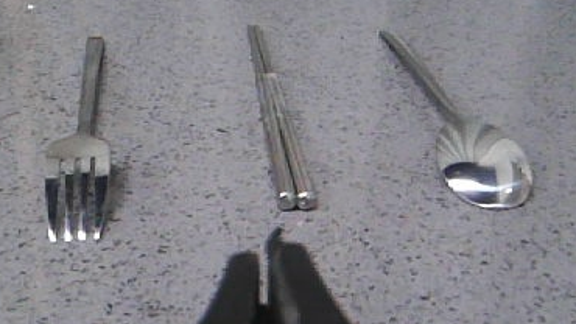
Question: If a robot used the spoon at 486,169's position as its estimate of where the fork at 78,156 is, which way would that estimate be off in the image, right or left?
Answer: right

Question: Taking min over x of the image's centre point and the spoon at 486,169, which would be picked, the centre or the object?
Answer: the centre

